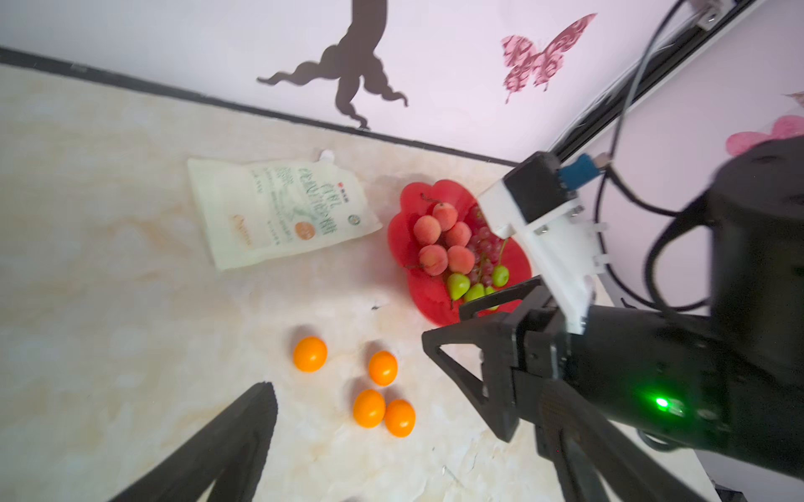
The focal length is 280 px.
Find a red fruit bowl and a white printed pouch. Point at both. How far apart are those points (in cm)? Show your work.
Red fruit bowl: at (417, 199), depth ≈ 43.3 cm
White printed pouch: at (278, 208), depth ≈ 35.0 cm
Offset across the image ≈ 17.9 cm
Depth offset = 43.3 − 35.0 = 8.3 cm
Straight-line distance = √(offset across the image² + depth offset²) = √(17.9² + 8.3²) = 19.7 cm
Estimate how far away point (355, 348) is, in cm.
32.2
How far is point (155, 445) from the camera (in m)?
0.217
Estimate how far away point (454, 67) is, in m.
0.511
